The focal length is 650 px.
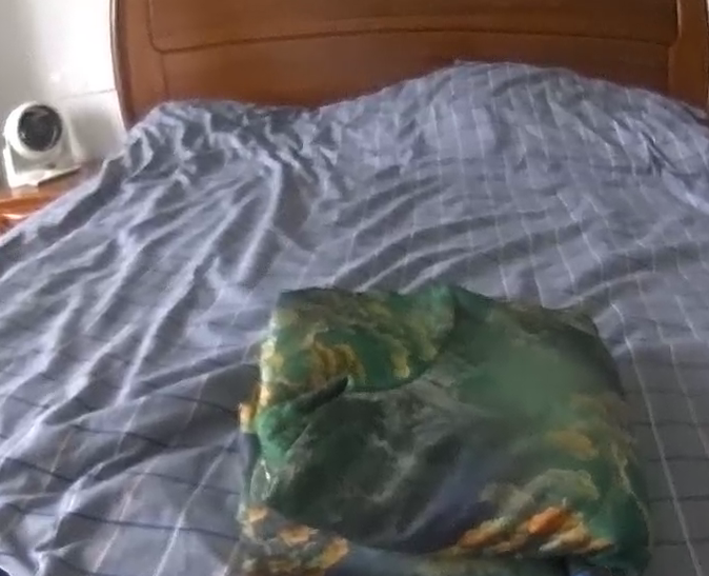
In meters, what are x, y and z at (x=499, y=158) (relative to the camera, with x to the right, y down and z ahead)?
(0.329, -0.298, 1.444)

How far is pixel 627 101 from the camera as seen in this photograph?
158.9cm

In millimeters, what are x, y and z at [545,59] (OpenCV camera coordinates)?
(576, -694, 1824)

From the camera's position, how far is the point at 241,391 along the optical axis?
0.567m

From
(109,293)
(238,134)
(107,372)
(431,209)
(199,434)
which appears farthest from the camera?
(238,134)

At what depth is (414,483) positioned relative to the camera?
0.345 meters

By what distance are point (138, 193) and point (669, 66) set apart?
5.250 ft

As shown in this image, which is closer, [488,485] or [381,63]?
[488,485]

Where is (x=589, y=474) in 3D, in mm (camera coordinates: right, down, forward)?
(136, 101, 344)

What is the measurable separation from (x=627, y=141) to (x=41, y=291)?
1298 mm

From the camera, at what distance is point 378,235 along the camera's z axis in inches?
41.04

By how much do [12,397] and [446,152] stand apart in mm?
1126

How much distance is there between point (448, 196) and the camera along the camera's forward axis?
4.150ft

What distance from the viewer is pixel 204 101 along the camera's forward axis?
68.35 inches

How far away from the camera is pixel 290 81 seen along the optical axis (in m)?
1.888

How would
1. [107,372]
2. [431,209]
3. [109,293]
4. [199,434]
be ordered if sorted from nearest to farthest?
[199,434] → [107,372] → [109,293] → [431,209]

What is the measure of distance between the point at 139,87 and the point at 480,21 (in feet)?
3.477

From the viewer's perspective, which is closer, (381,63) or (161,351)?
(161,351)

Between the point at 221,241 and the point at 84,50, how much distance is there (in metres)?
1.457

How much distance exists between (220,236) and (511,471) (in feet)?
2.595

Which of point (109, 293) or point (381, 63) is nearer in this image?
point (109, 293)

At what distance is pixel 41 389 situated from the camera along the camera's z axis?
0.620 m

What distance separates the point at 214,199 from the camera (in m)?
1.271
